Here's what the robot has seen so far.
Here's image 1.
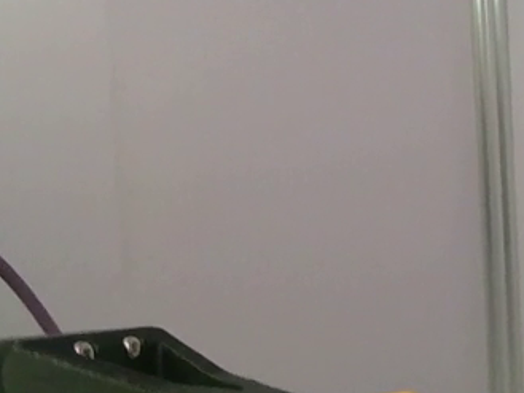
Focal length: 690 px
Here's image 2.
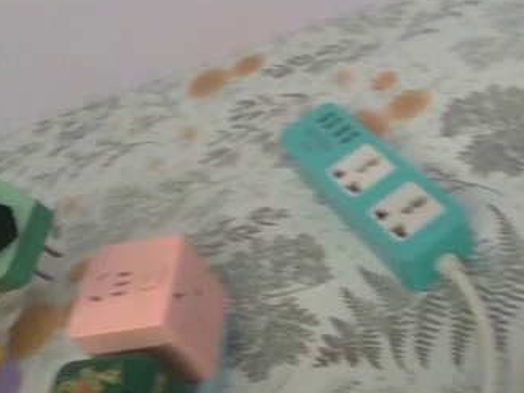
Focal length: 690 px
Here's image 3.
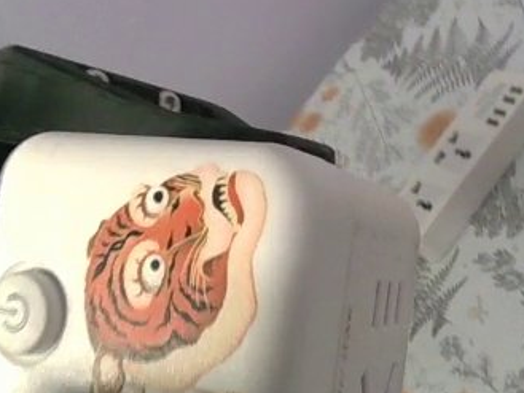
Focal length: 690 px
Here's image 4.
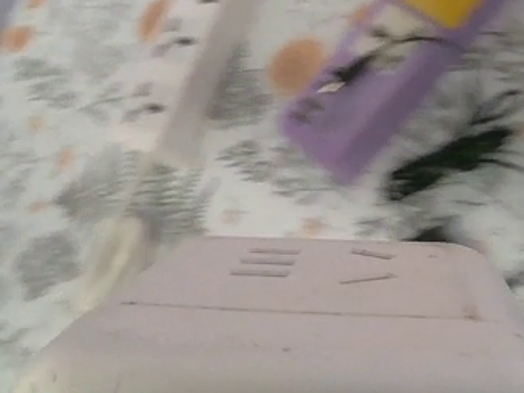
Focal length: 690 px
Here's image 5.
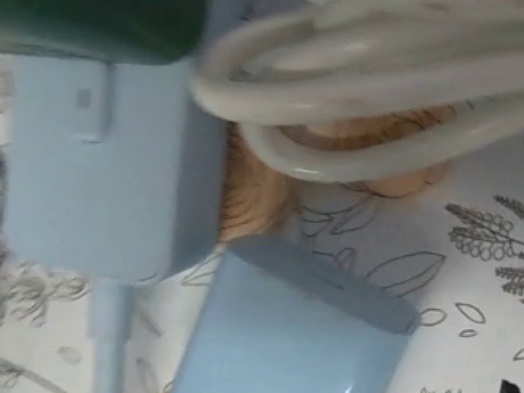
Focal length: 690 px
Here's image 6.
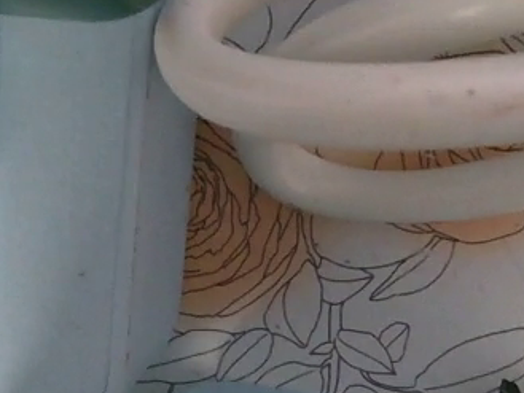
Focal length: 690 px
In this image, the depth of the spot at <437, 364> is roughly 3.8 inches.
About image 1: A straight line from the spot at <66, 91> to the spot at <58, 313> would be 7.9 inches long.
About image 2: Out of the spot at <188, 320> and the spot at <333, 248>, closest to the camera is the spot at <188, 320>.
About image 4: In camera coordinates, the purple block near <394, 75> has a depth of 14.2 inches.
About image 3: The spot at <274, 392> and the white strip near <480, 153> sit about 17.8 inches from each other.
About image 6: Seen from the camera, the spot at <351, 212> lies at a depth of 3.5 inches.
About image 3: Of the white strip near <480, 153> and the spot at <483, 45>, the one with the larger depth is the spot at <483, 45>.
